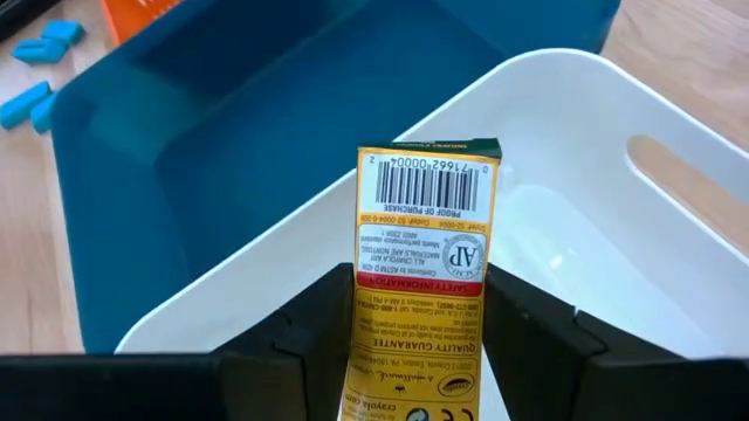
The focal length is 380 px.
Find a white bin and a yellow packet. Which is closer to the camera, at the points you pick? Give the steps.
White bin: pixel (655, 305), depth ~ 15.6 cm
Yellow packet: pixel (423, 253), depth ~ 9.1 cm
Depths: 9.1 < 15.6
Closer: yellow packet
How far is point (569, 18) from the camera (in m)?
0.167
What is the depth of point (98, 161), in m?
0.226
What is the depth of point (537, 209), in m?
0.185
